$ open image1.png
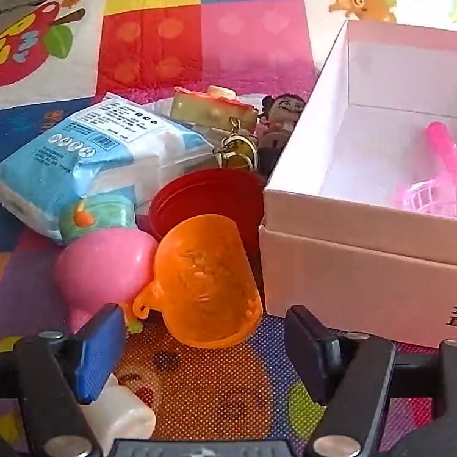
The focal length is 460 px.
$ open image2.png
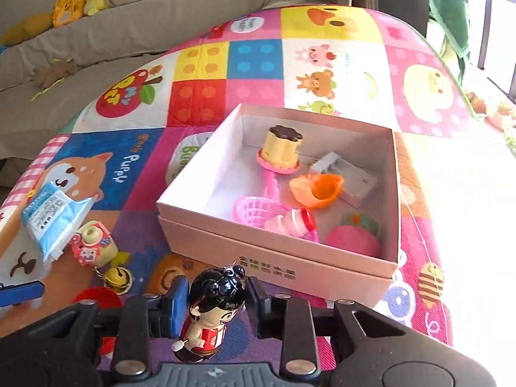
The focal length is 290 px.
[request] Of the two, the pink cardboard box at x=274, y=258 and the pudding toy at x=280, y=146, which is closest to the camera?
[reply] pink cardboard box
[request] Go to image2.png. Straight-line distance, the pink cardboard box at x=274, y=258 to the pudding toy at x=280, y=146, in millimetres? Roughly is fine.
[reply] 153
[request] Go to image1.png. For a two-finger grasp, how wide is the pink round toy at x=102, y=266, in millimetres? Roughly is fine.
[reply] 48
